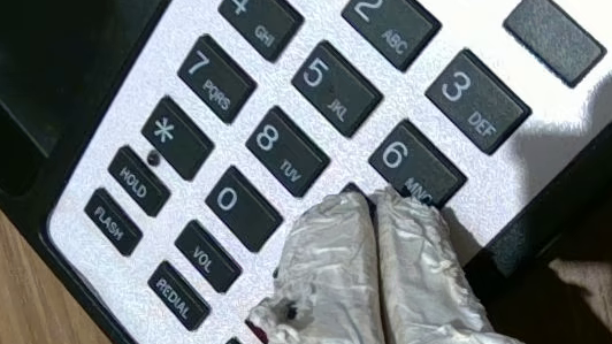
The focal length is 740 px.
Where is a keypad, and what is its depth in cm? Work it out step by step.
Position in the image: (331, 83)
Edge pixels: (305, 59), (365, 118)
Span in pixels = sqrt((365 - 305)^2 + (118 - 59)^2) = 84 px
True span ≈ 1.4 cm
Depth = focal length * true span / span in pixels = 740 * 1.4 / 84 = 12.3 cm
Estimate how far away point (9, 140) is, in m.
0.175
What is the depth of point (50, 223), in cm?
16.3
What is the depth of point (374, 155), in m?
0.122
